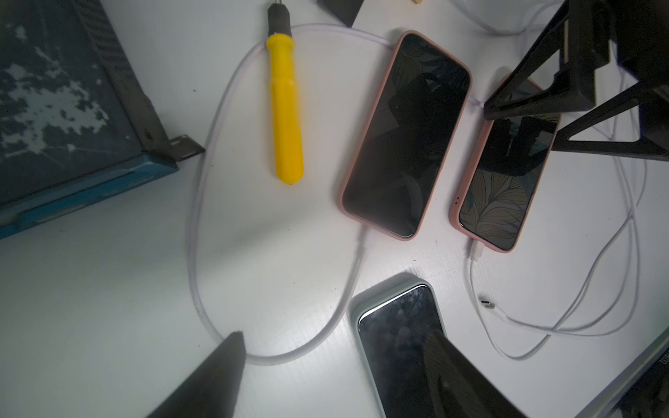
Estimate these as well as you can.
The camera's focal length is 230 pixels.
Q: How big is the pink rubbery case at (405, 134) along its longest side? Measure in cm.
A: End to end, the pink rubbery case at (405, 134) spans about 14.8 centimetres.
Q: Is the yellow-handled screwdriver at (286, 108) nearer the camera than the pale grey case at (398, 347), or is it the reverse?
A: In the comparison between the yellow-handled screwdriver at (286, 108) and the pale grey case at (398, 347), the closer to the camera is the yellow-handled screwdriver.
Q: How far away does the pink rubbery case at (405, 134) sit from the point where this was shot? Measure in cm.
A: The camera sees the pink rubbery case at (405, 134) at a depth of 18.6 centimetres.
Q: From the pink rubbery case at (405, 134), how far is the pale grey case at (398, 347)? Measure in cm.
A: distance from the pink rubbery case at (405, 134) to the pale grey case at (398, 347) is roughly 16.1 centimetres
